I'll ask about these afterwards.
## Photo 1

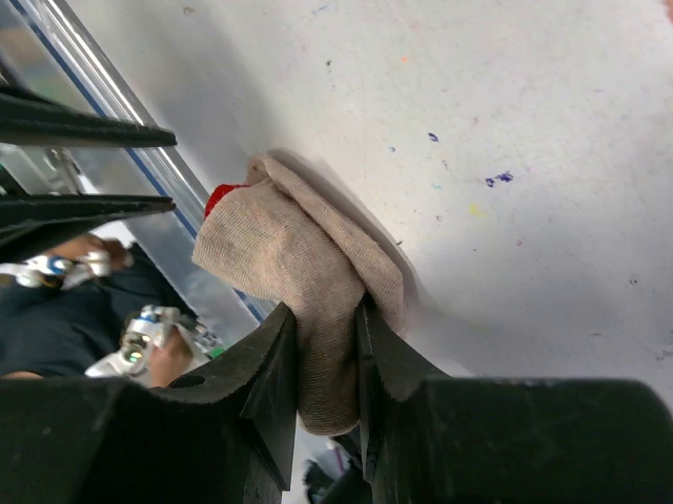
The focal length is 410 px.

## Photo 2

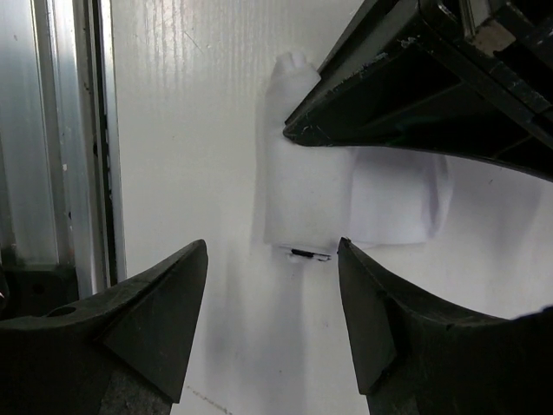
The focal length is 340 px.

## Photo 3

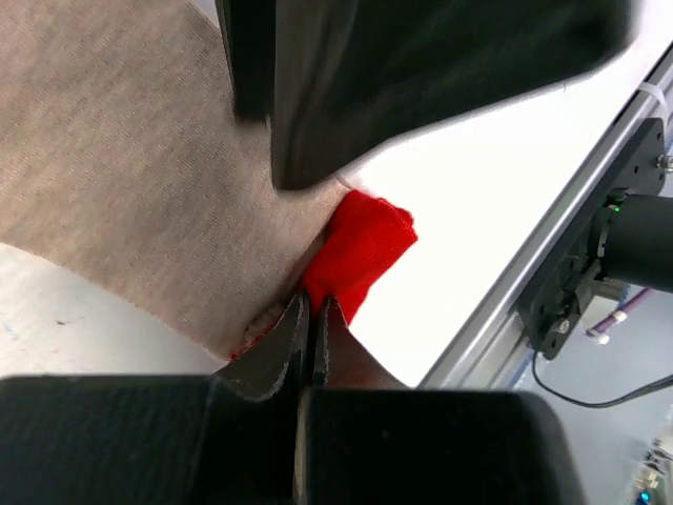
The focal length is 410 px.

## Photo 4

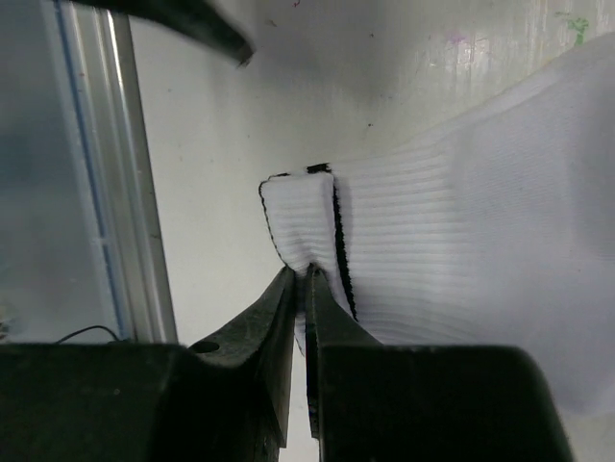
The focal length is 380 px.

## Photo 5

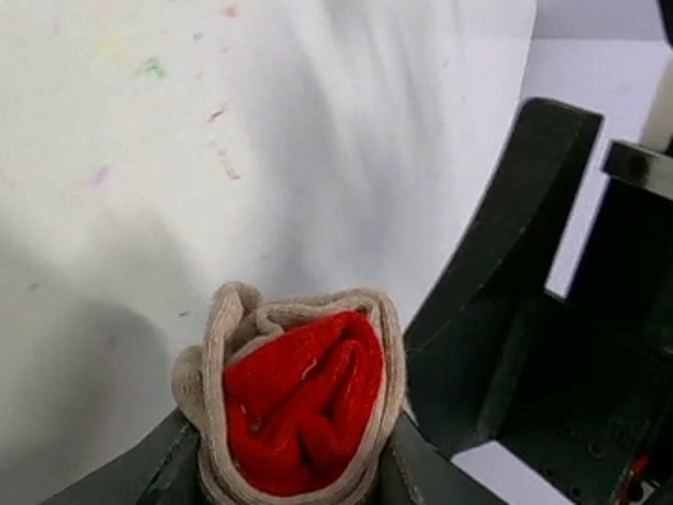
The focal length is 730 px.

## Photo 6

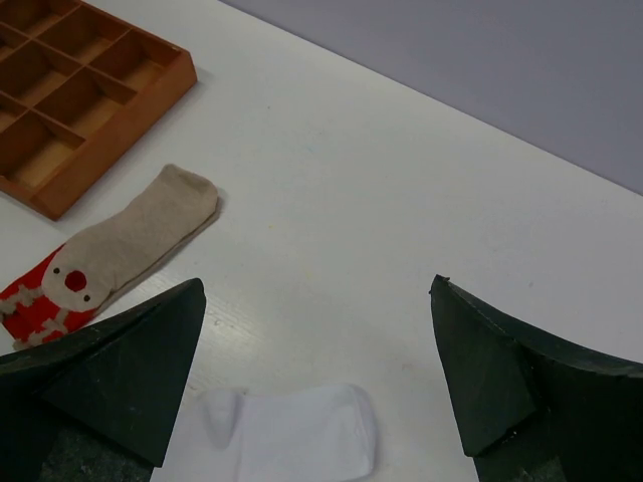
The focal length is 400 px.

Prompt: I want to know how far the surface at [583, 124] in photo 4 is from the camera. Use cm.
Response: about 9.7 cm

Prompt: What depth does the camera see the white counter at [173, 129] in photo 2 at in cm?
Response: about 18.4 cm

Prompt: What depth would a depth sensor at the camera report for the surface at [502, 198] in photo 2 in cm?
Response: about 20.7 cm

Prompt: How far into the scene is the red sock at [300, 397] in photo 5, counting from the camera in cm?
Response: about 12.4 cm

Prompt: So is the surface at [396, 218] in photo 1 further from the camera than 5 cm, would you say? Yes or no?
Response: yes

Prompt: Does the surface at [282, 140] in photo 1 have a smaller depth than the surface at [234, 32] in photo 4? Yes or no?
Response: no

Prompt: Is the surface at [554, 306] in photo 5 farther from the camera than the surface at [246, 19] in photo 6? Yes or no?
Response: no

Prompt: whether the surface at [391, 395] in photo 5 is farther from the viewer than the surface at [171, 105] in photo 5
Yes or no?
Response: no

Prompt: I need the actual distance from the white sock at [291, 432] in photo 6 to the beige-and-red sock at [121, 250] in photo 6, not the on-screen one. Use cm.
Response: about 25.3 cm

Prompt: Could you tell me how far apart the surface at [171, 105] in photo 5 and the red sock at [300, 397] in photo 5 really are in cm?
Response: about 9.0 cm

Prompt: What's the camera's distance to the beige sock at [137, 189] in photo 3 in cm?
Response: about 11.7 cm

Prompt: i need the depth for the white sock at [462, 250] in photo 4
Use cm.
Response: about 12.3 cm

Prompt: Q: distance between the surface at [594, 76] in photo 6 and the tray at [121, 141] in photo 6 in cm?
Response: about 55.1 cm

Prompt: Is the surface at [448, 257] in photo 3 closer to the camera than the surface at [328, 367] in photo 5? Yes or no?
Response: no

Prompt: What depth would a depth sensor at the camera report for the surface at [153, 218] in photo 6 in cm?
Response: about 43.4 cm

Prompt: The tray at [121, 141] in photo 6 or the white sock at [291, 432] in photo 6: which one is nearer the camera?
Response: the white sock

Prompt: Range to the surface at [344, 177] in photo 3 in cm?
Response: about 16.4 cm

